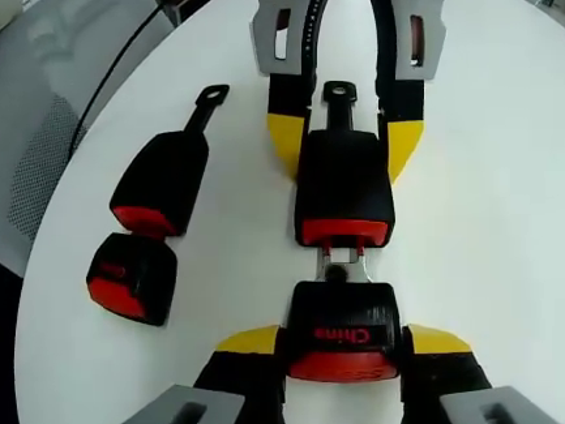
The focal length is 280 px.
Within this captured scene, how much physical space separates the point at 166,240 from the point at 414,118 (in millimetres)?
164

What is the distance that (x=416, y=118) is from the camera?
0.434 feet

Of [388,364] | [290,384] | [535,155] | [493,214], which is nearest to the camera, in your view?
[388,364]

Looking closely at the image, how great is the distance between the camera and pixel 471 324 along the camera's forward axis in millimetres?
116

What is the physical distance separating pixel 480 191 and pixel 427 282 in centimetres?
8.6

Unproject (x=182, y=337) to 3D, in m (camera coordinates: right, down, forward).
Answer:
(-0.057, 0.067, 0.134)

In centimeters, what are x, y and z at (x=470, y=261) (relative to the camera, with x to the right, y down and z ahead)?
(11.0, 3.0, 13.5)

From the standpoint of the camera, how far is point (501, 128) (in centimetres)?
19.3

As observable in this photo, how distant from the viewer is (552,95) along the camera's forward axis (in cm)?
22.2

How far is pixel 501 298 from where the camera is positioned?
0.119 metres

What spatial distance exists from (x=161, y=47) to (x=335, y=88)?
1.030ft

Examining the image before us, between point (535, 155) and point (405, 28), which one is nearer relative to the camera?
point (405, 28)

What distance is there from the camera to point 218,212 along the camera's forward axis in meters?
0.173

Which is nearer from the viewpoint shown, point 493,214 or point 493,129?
point 493,214

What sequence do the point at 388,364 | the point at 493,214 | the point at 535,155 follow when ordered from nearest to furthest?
the point at 388,364
the point at 493,214
the point at 535,155

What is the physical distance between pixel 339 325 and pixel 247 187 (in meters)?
0.108

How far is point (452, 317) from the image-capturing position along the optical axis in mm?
120

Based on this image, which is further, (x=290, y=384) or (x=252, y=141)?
(x=252, y=141)

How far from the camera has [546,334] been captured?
0.324ft

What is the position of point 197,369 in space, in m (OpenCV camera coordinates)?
(-0.048, 0.081, 0.124)

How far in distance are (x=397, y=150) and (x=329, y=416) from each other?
0.480 ft

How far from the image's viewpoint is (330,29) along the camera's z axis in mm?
308

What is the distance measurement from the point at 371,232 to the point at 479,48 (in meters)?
0.376
